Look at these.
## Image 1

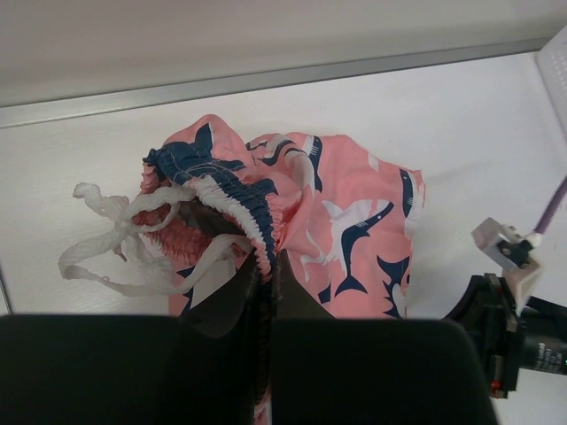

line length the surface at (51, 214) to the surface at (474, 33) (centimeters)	63.9
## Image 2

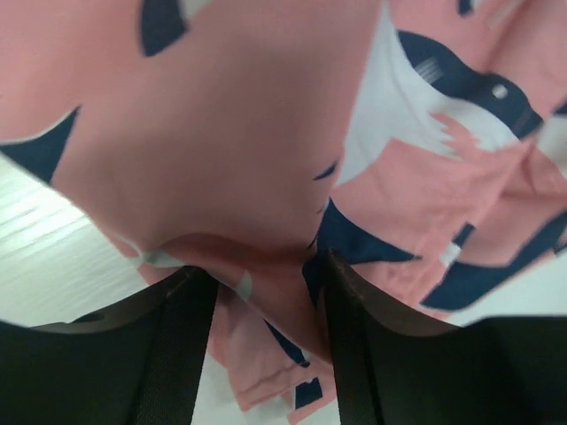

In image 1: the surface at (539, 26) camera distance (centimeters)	62.3
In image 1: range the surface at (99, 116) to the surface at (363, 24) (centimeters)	32.5
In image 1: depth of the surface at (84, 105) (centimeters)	37.1
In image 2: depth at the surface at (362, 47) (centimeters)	12.3
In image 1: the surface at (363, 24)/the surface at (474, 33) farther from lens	surface at (474, 33)
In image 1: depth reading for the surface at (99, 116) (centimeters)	37.5
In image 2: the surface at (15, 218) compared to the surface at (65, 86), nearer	surface at (65, 86)
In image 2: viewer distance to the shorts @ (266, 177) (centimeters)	11.9
